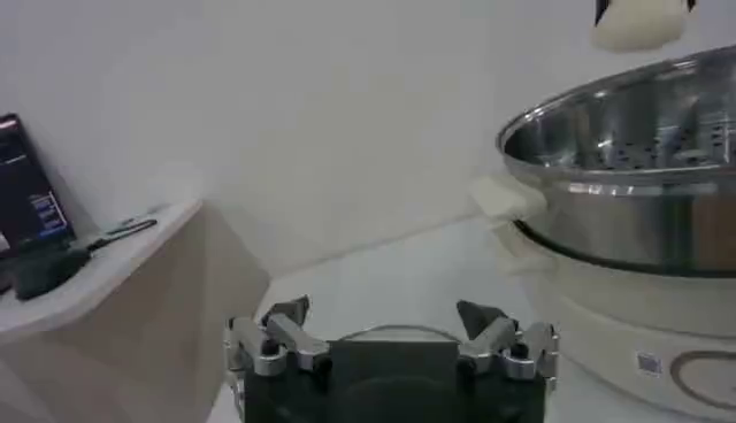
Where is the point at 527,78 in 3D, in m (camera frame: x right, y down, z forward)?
(0.270, -0.223, 0.631)

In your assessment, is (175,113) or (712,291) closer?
(712,291)

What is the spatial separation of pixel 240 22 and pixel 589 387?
69.6cm

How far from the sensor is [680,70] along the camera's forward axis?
397 millimetres

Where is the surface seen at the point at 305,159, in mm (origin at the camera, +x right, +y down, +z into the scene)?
(-113, -99, 710)

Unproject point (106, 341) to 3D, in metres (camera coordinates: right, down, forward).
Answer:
(-0.631, 0.317, 0.916)

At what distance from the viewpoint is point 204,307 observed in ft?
2.818

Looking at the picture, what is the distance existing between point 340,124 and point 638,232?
20.57 inches

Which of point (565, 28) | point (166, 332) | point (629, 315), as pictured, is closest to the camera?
point (629, 315)

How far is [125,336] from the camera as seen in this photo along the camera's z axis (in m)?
0.905

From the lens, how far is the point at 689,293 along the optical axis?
0.236 metres

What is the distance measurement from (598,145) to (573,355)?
0.238 m

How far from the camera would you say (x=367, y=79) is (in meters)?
0.649

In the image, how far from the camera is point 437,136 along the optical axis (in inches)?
26.56

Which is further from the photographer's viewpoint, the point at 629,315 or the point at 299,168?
the point at 299,168

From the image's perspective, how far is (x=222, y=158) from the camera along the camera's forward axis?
72.2 centimetres

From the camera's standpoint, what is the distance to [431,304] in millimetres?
539

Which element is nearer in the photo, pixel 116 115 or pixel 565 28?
pixel 565 28

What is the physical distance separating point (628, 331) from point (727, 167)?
14.6 cm

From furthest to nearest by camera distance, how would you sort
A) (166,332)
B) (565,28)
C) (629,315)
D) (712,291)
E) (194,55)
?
(166,332) > (194,55) > (565,28) > (629,315) > (712,291)

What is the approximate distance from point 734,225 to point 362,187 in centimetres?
55.8

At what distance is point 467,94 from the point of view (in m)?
0.646

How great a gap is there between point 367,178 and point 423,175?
105 millimetres
